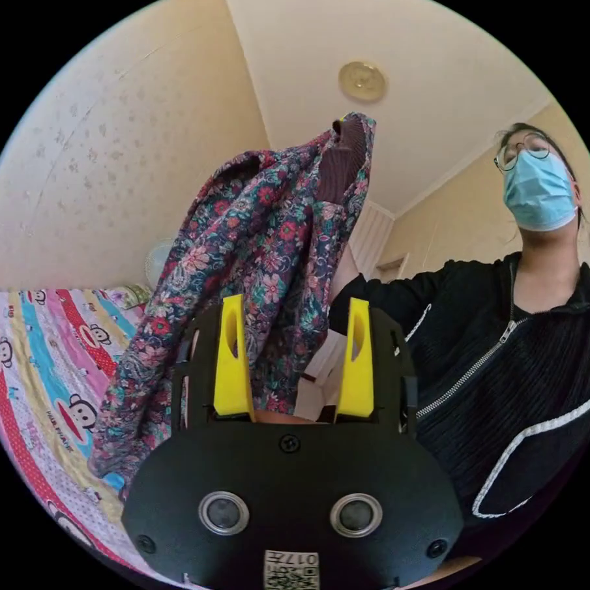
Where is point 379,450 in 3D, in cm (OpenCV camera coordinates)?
(2.6, 4.8, 4.1)

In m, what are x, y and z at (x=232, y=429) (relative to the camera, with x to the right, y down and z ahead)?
(-0.020, 0.042, 0.047)

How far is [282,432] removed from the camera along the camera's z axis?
4.7 centimetres

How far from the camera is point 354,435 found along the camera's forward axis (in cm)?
4.5

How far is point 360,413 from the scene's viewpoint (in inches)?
2.27

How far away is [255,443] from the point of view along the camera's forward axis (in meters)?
0.04

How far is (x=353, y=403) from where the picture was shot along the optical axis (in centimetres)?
6.1

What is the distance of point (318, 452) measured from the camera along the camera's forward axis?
4.2 centimetres

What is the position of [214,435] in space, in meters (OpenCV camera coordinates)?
(-0.026, 0.044, 0.045)

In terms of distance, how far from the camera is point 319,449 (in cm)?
4.3

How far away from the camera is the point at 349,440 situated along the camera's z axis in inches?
1.75

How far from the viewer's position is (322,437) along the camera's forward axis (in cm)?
4.6
